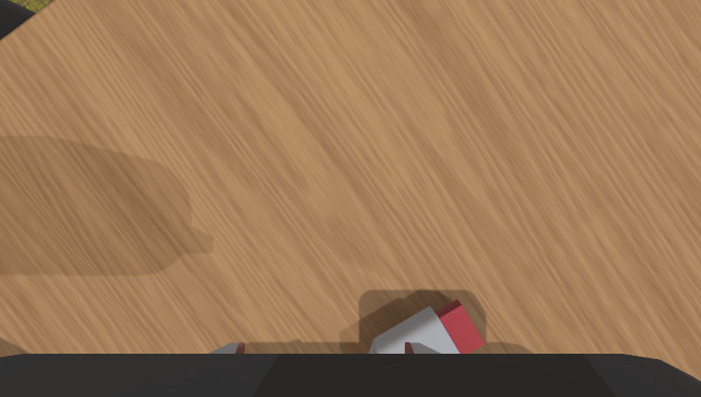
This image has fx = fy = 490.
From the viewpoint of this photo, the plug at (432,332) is twenty-three centimetres away.
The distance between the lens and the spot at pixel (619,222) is twenty-five centimetres.
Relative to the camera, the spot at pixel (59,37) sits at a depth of twenty-three centimetres.
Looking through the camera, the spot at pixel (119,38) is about twenty-three centimetres away.
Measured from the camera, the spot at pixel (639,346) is twenty-six centimetres away.
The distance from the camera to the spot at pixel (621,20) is twenty-four centimetres.
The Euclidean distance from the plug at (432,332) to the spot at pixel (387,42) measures fourteen centimetres.
